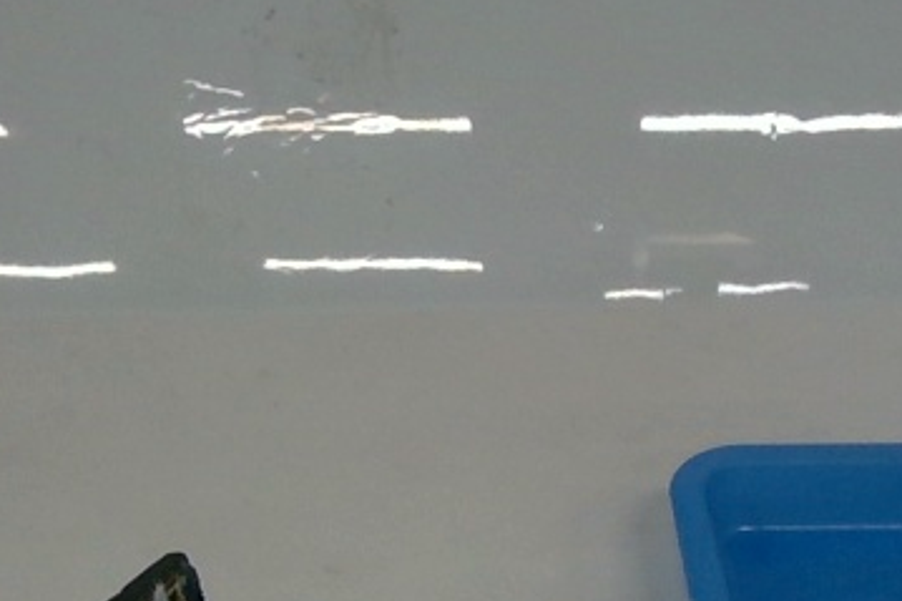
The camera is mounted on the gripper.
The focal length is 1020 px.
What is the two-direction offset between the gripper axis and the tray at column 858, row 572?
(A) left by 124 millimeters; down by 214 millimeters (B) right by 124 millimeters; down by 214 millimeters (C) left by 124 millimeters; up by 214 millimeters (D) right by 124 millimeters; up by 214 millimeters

(B) right by 124 millimeters; down by 214 millimeters

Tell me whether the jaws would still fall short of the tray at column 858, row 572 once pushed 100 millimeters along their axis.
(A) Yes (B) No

(A) Yes

